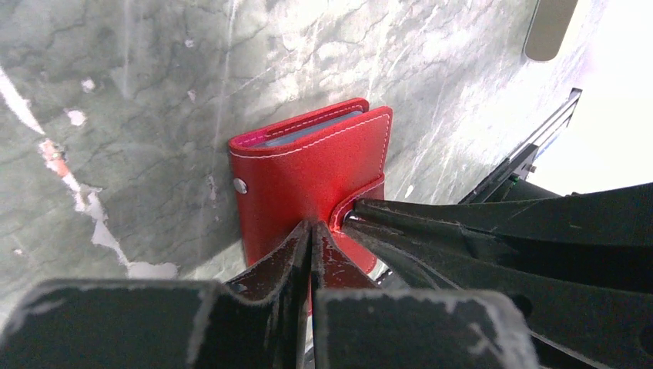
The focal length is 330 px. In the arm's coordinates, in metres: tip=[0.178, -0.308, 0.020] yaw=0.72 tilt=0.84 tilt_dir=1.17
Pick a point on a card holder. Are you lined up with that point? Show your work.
Card holder: pixel (309, 161)
Going straight down, the gripper lands at: (289, 210)
Offset right in the picture: about -0.002 m
Offset up in the picture: about 0.034 m
Picture right, in the arm's axes = (cos(yaw), sin(yaw)) = (cos(0.72), sin(0.72)) = (0.752, 0.659)
Picture up, in the arm's axes = (-sin(yaw), cos(yaw)) = (-0.659, 0.752)
Move = offset right * picture right + offset up * picture up = -0.002 * (0.752, 0.659) + 0.034 * (-0.659, 0.752) = (-0.024, 0.024) m
New position = tip + move = (0.178, -0.308) + (-0.024, 0.024) = (0.154, -0.284) m
Length of the move = sqrt((-0.024)^2 + 0.024^2) = 0.034 m
Lined up (within 0.02 m)? 0.034 >= 0.02, so no
